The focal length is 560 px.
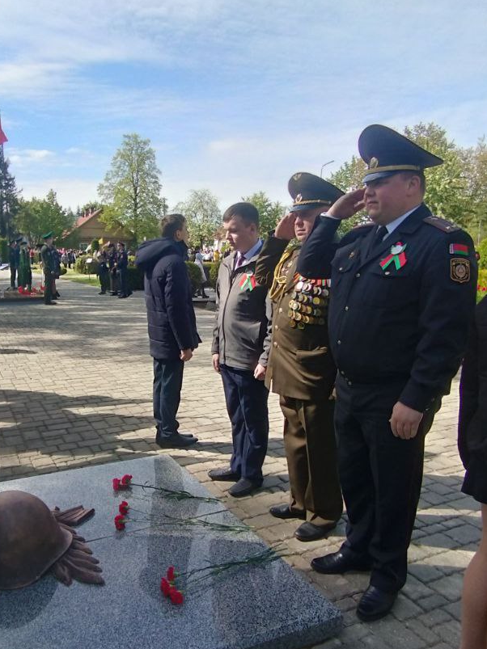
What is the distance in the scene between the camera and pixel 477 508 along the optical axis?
13.7ft

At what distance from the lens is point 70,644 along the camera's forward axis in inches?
91.7

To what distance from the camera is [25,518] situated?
9.19 ft

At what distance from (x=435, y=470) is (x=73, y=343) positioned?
885 centimetres

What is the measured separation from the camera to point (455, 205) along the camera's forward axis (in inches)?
1646

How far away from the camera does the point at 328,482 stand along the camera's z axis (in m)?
3.68

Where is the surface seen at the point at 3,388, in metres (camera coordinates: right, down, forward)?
(-3.49, 0.93, 7.79)

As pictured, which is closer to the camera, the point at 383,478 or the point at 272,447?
the point at 383,478

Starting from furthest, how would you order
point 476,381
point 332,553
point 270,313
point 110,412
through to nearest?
point 110,412 → point 270,313 → point 332,553 → point 476,381

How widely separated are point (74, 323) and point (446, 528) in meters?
12.6

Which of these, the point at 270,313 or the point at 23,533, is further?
the point at 270,313

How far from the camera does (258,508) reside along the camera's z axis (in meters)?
4.05

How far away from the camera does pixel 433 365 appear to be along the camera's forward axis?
252 centimetres

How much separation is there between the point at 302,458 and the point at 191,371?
5468mm

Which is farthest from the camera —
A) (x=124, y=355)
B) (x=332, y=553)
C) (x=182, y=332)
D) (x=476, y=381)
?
(x=124, y=355)

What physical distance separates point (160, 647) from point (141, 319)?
13602 millimetres

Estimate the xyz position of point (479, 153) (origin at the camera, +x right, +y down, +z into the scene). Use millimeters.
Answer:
(22584, -16481, 56459)

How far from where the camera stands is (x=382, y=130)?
110 inches

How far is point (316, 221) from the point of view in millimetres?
3382

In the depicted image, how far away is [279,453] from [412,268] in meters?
3.05

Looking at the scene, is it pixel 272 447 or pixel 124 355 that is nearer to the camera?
pixel 272 447

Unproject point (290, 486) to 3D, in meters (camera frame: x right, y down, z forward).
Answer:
(0.34, 1.23, 4.18)

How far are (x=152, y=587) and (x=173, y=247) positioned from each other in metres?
3.13
